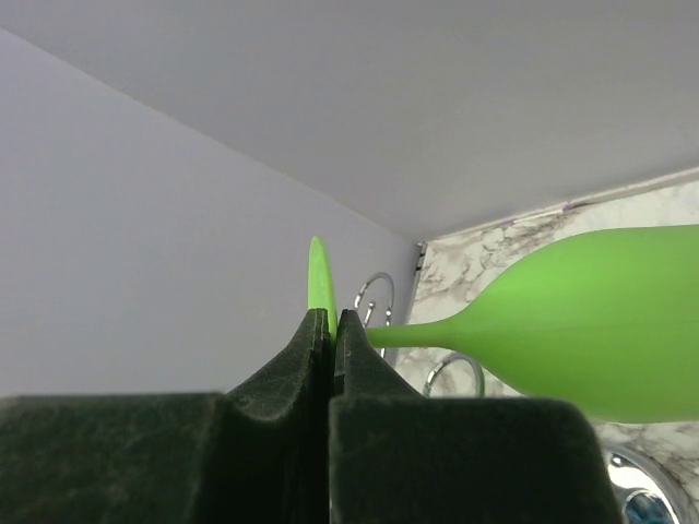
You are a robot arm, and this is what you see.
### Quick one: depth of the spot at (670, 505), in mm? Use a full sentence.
From where the picture was taken, the spot at (670, 505) is about 365 millimeters away.

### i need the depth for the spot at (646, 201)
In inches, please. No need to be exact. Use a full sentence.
The camera sees the spot at (646, 201) at a depth of 20 inches.

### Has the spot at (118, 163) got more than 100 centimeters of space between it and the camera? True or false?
False

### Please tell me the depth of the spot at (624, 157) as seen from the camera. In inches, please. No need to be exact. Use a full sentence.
The spot at (624, 157) has a depth from the camera of 20 inches.

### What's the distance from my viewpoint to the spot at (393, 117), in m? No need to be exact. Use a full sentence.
The spot at (393, 117) is at a depth of 0.54 meters.

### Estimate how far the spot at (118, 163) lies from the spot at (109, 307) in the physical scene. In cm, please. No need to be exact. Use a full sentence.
The distance separating the spot at (109, 307) and the spot at (118, 163) is roughly 21 centimeters.

